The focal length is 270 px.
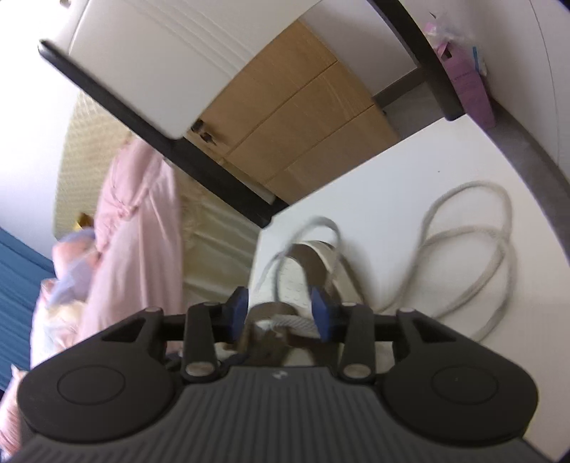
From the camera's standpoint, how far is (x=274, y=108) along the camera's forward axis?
23.57 inches

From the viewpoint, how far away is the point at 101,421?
0.032 m

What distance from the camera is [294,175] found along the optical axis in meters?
0.763

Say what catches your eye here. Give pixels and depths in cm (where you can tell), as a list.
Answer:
- shoe (299, 278): 21.7 cm
- lace (290, 321)

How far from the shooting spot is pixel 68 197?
50.97 inches

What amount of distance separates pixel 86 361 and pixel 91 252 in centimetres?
123.5

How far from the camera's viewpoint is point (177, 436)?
0.034m

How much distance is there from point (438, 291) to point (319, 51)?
0.530 metres

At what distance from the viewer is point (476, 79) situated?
453 mm

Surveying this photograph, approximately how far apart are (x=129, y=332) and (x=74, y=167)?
1524mm

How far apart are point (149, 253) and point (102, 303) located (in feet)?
0.542

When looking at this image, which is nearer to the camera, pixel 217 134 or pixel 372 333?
pixel 372 333

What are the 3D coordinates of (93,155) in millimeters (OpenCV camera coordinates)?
(-908, -366, 1039)

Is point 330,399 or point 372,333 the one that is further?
point 372,333

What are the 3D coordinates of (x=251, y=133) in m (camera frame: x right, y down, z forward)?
(-0.070, -0.251, 0.657)

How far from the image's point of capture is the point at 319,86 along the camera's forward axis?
0.546 metres

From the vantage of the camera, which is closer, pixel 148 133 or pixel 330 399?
pixel 330 399

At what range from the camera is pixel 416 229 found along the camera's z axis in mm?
220
